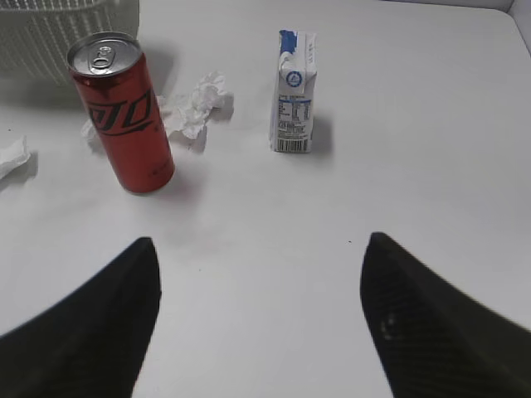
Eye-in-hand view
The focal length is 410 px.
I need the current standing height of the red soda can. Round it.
I'd say 5 in.
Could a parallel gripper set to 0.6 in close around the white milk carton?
no
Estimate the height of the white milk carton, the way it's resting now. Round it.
It's 4 in tall.
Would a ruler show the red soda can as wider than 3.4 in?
no
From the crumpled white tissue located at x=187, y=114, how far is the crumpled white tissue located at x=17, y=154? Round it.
It's about 7 in.
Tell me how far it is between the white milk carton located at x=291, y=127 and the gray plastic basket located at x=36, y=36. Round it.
They're about 10 in apart.
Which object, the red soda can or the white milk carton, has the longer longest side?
The red soda can, I'd say.
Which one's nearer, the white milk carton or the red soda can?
The red soda can, by the look of it.
